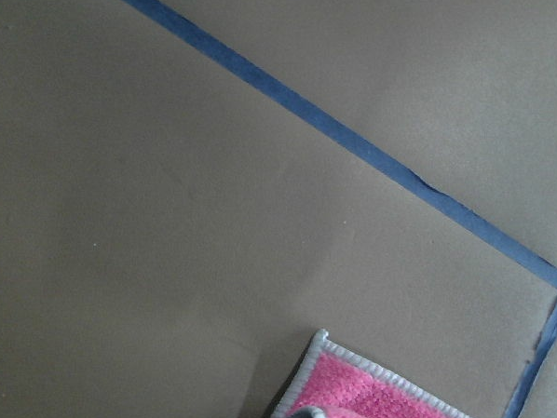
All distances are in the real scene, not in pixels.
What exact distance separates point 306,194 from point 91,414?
14.0 cm

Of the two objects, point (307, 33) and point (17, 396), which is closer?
point (17, 396)

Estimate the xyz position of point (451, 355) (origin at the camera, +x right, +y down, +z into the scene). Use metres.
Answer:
(0.089, 0.076, 0.221)

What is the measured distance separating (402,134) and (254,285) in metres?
0.111

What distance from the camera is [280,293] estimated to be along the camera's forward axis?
0.209m

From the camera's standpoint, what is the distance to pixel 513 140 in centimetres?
24.0

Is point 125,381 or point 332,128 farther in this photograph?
point 332,128

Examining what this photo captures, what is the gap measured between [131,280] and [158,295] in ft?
0.046

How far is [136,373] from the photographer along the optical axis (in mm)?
195

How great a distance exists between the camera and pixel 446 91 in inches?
9.30

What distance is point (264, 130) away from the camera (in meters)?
0.217

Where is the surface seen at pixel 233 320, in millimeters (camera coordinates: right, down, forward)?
(-21, 53, 204)

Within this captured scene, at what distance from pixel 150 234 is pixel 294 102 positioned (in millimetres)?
96

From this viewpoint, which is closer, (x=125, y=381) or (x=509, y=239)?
(x=125, y=381)

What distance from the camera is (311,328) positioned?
210 mm

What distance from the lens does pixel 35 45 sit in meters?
0.202

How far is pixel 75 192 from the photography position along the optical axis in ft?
0.652

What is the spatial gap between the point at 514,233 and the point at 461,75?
91 mm

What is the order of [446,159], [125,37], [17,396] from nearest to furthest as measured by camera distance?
1. [17,396]
2. [125,37]
3. [446,159]

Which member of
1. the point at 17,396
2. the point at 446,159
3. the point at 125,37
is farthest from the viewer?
the point at 446,159

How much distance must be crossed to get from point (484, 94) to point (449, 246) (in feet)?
0.289

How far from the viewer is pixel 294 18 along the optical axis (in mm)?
226

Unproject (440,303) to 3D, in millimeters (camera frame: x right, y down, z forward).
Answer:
(84, 49, 223)
